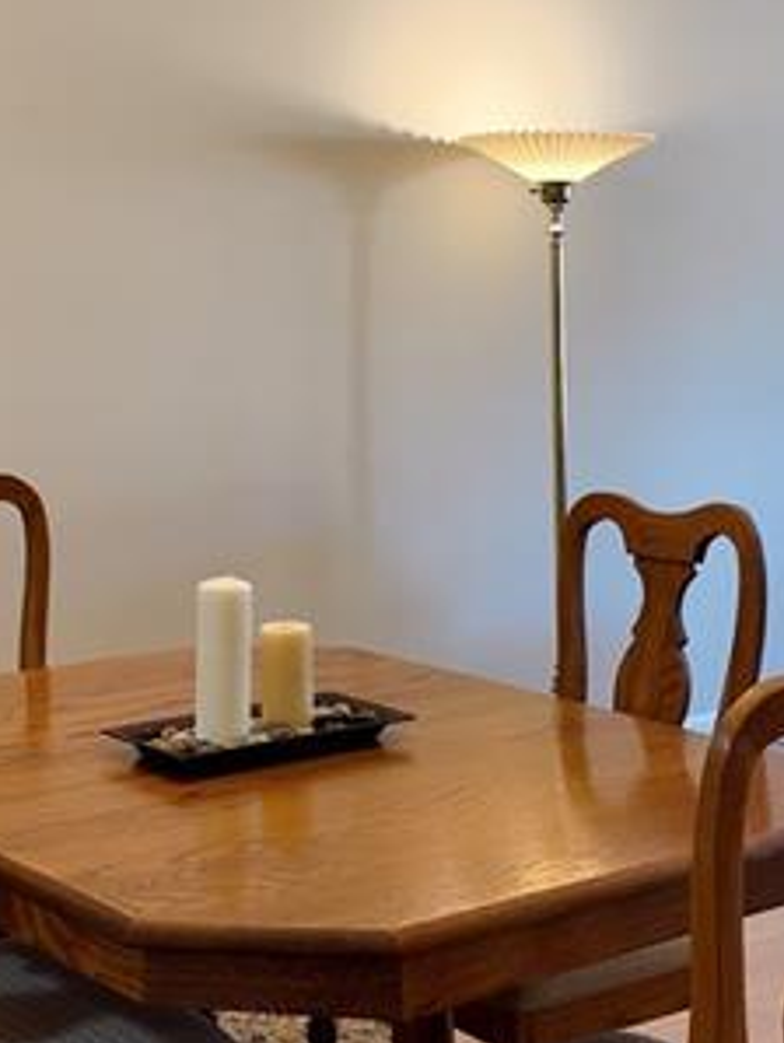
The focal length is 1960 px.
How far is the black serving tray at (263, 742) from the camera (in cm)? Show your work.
Edges: (132, 758), (408, 713)
Physical span ≈ 32.3 cm
Span in pixels = √((408 − 132)² + (758 − 713)²) = 280 px
Depth = focal length × physical span ÷ span in pixels = 1960 × 32.3 ÷ 280 = 226.1 cm
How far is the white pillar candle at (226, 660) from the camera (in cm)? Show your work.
Edges: (225, 576), (222, 746)
Physical span ≈ 19.5 cm
Span in pixels = √((225 − 222)² + (746 − 576)²) = 170 px
Depth = focal length × physical span ÷ span in pixels = 1960 × 19.5 ÷ 170 = 224.8 cm
